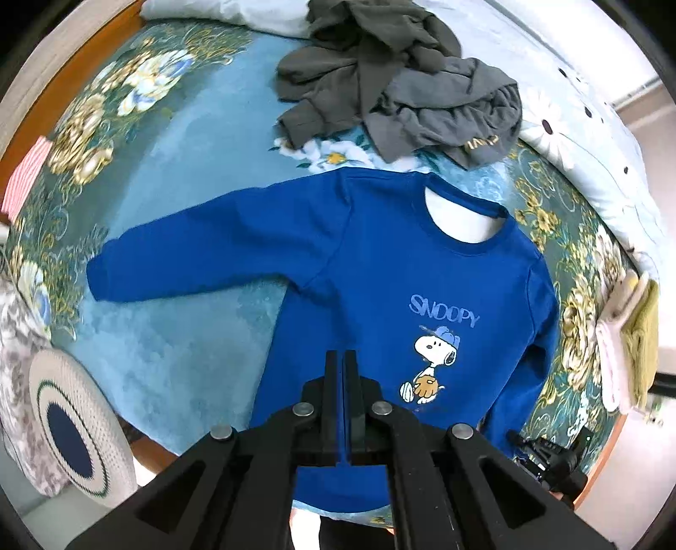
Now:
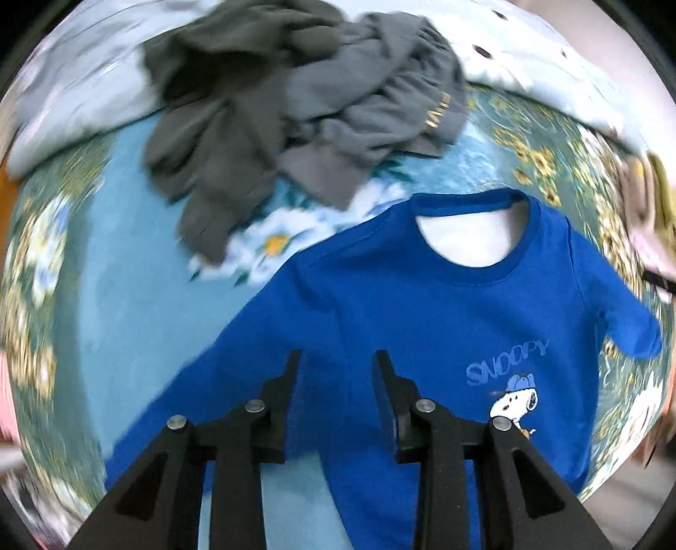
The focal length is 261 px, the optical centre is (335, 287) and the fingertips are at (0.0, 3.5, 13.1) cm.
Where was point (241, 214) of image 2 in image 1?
[325, 131]
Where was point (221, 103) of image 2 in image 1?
[351, 62]
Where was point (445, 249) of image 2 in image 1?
[435, 215]
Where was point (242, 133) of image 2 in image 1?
[355, 87]
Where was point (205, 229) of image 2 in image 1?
[300, 126]
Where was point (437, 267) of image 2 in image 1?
[425, 221]
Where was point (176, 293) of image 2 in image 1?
[252, 153]
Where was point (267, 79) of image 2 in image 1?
[386, 65]
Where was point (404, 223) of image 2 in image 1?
[416, 184]
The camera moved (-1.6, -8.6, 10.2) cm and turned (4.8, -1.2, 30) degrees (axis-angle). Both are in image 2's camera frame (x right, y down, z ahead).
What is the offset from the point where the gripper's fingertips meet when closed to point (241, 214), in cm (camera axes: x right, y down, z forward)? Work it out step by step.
In image 1: (325, 131)
Lens distortion: too large to triangulate
Estimated depth: about 22.4 cm
Right of the camera: about -8.7 cm
Down from the camera: about -6.7 cm
From the fingertips = (right, down, depth) - fingertips = (-8.7, -6.7, 22.4) - (0.0, 3.5, 13.1) = (-8.7, -10.2, 9.3) cm
Would the fingertips close on that exact spot? no
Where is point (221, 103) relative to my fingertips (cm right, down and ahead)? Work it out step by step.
In image 1: (351, 62)
Lens distortion: too large to triangulate
Estimated depth: about 19.7 cm
Right of the camera: about -11.5 cm
Down from the camera: about -18.7 cm
From the fingertips = (right, down, depth) - fingertips = (-11.5, -18.7, 19.7) - (0.0, 3.5, 13.1) = (-11.5, -22.2, 6.6) cm
Would the fingertips close on that exact spot? no
